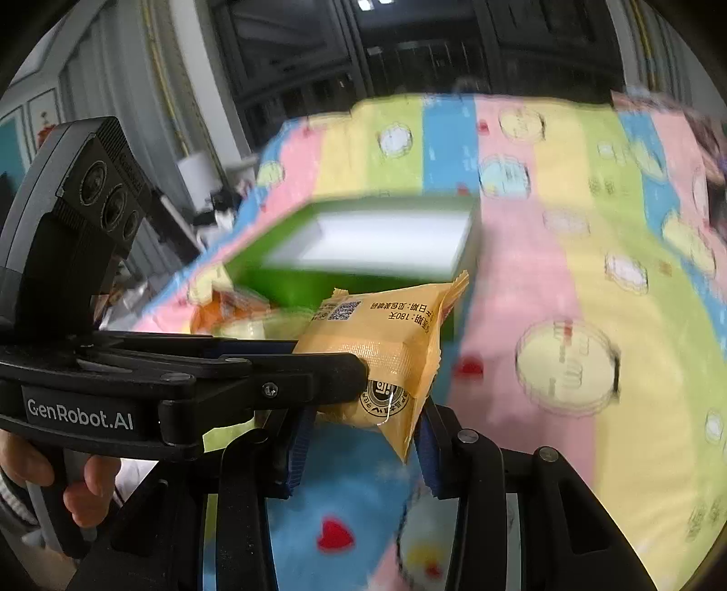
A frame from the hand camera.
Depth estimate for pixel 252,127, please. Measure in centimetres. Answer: About 114.0 centimetres
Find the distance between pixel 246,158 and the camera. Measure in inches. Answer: About 45.9 inches
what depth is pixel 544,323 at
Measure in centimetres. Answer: About 21.7 centimetres
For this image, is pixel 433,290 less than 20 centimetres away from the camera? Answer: Yes
